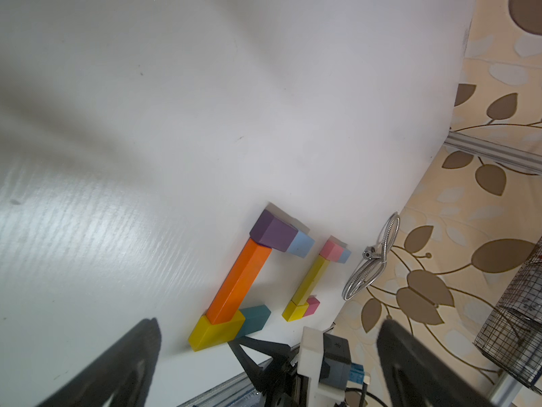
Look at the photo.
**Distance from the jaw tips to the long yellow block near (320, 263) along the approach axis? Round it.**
23 cm.

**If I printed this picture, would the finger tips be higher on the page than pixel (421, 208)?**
Nope.

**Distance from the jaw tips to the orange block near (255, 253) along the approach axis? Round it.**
12 cm.

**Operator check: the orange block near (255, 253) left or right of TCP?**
Left.

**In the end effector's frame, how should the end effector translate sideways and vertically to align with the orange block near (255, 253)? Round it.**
1 cm left; 6 cm down.

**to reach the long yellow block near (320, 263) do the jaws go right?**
Yep.

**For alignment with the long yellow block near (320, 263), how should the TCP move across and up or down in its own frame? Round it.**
9 cm right; 17 cm down.

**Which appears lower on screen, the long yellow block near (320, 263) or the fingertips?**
The fingertips.

